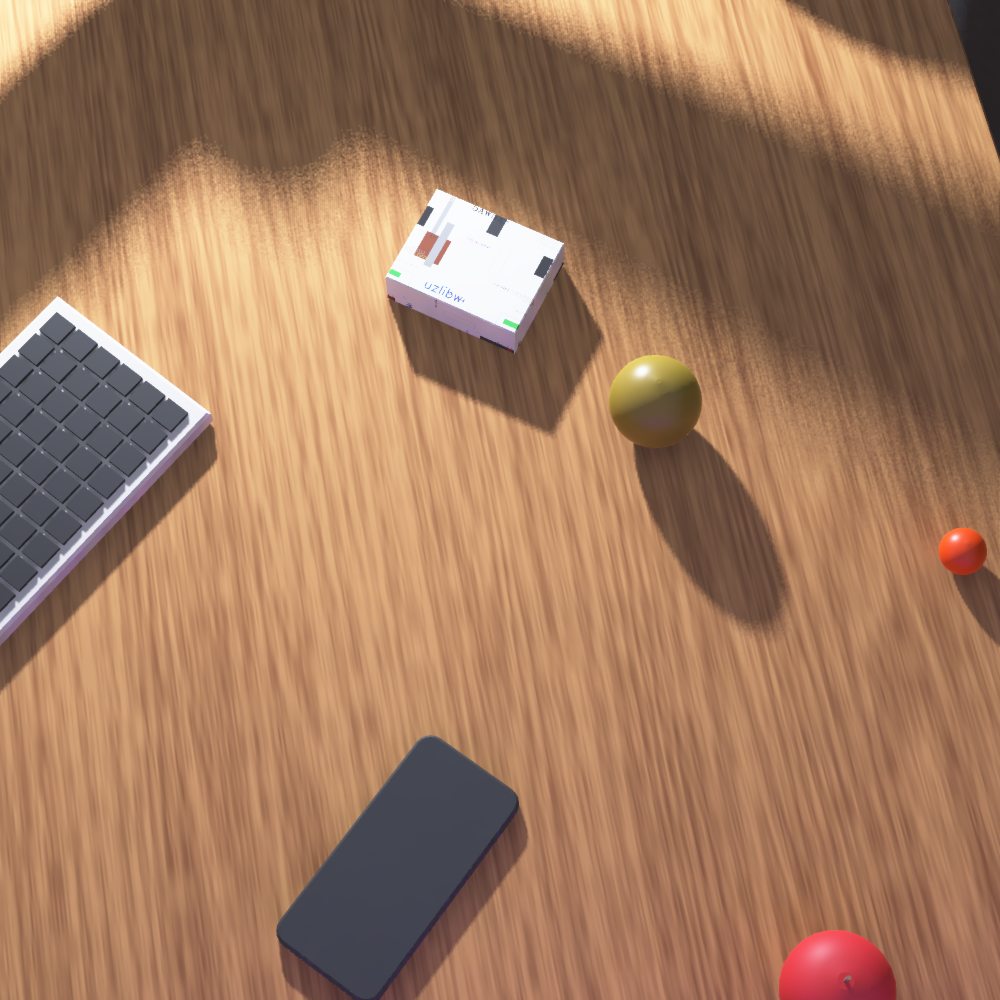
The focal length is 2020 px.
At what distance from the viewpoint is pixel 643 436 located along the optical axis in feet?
3.990

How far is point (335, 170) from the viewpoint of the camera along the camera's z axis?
1.327m

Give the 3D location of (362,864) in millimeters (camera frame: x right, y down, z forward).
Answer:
(-78, 206, 1144)

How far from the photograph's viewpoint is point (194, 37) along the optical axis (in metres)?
1.367

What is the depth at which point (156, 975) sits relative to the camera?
1.128 m

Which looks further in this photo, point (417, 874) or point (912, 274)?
point (912, 274)

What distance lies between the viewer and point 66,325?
126.5 cm

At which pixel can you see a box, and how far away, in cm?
(475, 271), 126.6 cm

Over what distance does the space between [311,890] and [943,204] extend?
59.8cm

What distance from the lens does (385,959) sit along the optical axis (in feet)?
3.687

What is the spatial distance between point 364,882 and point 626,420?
0.313 meters

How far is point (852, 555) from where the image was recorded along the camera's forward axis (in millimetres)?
1224

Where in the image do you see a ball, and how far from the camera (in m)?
(655, 401), 1.204 m

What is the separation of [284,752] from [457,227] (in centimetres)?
34.9

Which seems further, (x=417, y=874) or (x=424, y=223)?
(x=424, y=223)

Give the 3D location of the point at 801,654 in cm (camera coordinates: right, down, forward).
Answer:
(17.9, 9.2, 120.0)

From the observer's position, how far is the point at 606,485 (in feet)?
4.074

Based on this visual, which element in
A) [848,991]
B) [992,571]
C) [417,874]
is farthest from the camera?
[992,571]

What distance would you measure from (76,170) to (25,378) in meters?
0.160
